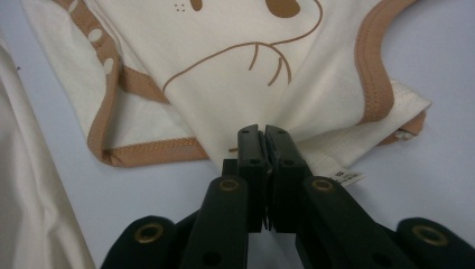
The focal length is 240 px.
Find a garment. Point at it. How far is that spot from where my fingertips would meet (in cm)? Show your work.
Where the fingertips would meet: at (256, 148), depth ≈ 11.2 cm
Garment: at (224, 65), depth ≈ 12.8 cm
Ahead = object depth − fingertip depth = 12.8 − 11.2 = 1.6 cm
Right of the fingertips ≈ -1.5 cm
Down from the fingertips ≈ -4.3 cm
Distance = √(ahead² + right² + down²) = √(1.6² + (-1.5)² + (-4.3)²) = 4.8 cm
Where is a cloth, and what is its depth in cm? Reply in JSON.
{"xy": [42, 240], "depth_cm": 13.6}
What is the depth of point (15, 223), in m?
0.137
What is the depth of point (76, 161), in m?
0.117
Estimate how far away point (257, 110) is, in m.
0.103
